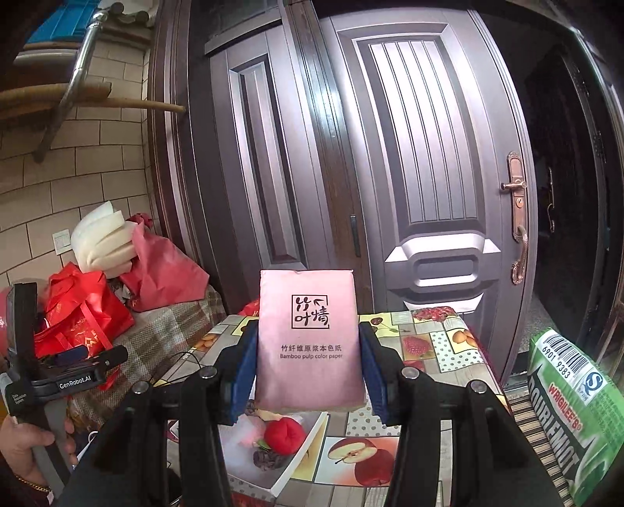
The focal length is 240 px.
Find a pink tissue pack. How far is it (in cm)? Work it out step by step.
Position in the image: (308, 342)
Opposite edges: (258, 341), (358, 341)
Size in pixels = 358 - 258 = 100 px
Real size ~ 4.7 cm
Distance = focal length * real size / size in pixels = 240 * 4.7 / 100 = 11.3 cm
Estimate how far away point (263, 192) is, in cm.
99.7
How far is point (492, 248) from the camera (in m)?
0.77
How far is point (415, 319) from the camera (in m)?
0.67
